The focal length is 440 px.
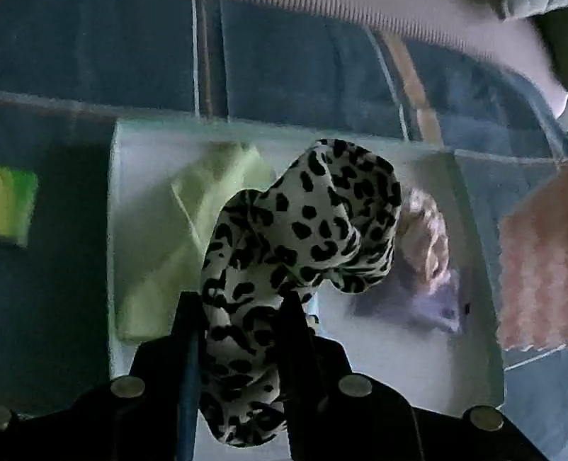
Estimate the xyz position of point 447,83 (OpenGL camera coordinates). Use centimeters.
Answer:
(18.9, 16.1, -44.6)

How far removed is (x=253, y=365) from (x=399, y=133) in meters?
0.323

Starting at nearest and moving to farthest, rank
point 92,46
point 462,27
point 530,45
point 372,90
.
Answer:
point 92,46, point 372,90, point 462,27, point 530,45

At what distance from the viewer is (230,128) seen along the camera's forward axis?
29.0cm

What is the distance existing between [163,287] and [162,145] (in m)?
0.105

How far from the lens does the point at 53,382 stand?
0.217 meters

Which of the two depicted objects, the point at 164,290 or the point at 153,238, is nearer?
the point at 164,290

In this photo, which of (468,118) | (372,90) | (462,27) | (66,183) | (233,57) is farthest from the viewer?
(462,27)

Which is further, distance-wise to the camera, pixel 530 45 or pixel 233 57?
pixel 530 45

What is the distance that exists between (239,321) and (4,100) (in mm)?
262

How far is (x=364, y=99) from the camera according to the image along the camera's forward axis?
385mm

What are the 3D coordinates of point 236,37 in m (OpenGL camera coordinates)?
(-0.040, 0.170, -0.356)

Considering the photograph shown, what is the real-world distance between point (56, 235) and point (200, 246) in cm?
9.5

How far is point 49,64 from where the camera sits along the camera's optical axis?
0.277 metres

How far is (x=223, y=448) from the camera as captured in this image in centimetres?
24.1

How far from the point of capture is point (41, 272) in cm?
23.5

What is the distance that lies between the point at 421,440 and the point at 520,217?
16.9cm

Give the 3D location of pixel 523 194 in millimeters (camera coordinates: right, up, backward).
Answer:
(261, 33, -420)

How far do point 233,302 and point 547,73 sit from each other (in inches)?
29.74

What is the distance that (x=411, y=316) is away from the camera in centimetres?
32.2

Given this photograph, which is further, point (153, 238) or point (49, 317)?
point (153, 238)

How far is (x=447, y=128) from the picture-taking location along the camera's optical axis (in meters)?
0.414

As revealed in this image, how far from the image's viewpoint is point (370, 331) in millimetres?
306
